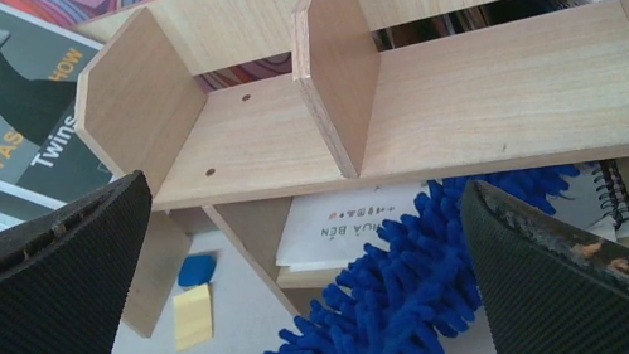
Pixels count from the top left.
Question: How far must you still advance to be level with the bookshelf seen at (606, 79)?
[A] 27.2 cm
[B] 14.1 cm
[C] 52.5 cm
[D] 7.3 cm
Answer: B

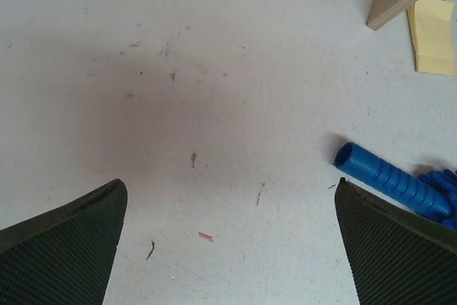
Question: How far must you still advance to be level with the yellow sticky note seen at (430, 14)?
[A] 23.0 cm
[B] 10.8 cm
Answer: A

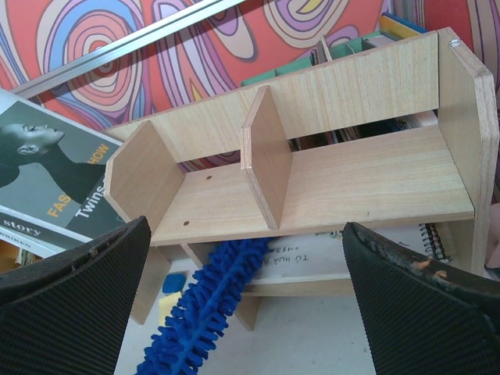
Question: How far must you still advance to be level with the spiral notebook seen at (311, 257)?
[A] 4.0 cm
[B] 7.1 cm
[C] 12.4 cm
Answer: C

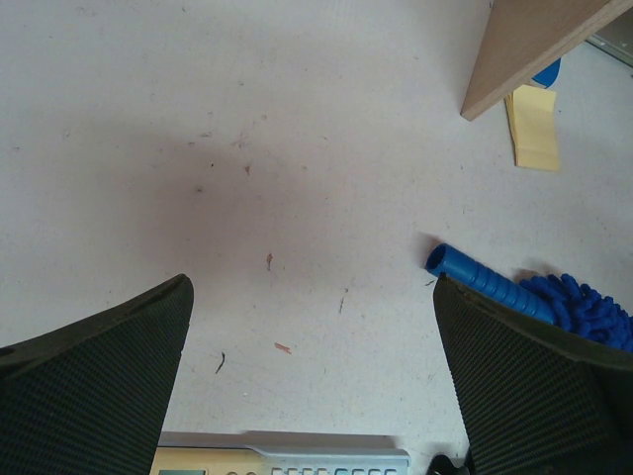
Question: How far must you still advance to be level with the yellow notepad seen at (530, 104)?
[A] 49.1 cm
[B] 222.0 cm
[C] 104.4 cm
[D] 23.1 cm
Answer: D

